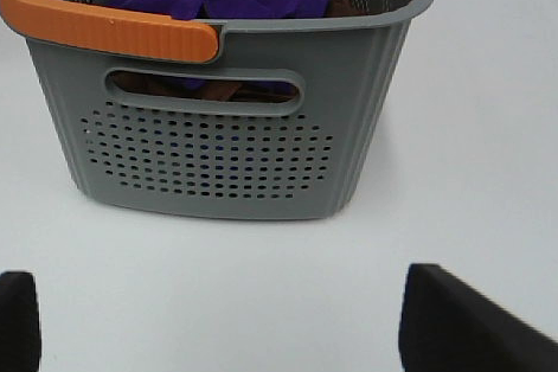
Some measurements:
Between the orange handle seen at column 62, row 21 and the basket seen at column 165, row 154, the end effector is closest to the orange handle.
